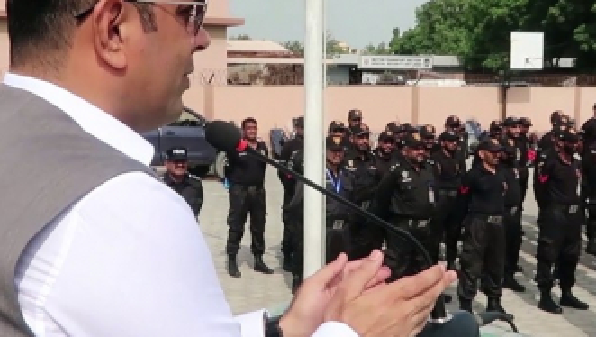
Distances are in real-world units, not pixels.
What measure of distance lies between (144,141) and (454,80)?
29.2 meters

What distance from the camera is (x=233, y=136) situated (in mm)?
2252

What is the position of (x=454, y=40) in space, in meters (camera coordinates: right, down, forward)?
(8.84, -7.32, 49.63)

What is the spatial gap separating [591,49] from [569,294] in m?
27.8

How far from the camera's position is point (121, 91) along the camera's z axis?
42.1 inches

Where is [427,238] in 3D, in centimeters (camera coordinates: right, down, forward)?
(125, 69, 842)

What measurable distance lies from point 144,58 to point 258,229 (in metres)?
8.53

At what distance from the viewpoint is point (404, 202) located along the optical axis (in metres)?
7.93

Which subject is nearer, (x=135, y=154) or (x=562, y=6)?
(x=135, y=154)

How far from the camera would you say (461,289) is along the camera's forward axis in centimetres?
752

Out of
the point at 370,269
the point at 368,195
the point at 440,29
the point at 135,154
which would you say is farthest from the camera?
the point at 440,29

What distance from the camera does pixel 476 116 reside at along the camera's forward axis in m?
24.7

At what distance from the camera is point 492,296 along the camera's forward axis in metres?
7.48

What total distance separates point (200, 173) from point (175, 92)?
614 inches

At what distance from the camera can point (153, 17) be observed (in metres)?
1.08

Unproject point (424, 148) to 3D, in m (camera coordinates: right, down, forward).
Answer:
(1.18, -0.19, 8.18)

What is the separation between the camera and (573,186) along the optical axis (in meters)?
8.10

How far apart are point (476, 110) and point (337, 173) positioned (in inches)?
627

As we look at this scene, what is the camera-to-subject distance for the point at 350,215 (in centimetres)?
849

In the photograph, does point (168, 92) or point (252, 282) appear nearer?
point (168, 92)

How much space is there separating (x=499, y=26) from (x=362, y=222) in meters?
31.3

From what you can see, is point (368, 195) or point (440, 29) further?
point (440, 29)

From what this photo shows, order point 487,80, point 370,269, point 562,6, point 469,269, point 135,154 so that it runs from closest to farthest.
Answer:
point 135,154 → point 370,269 → point 469,269 → point 487,80 → point 562,6
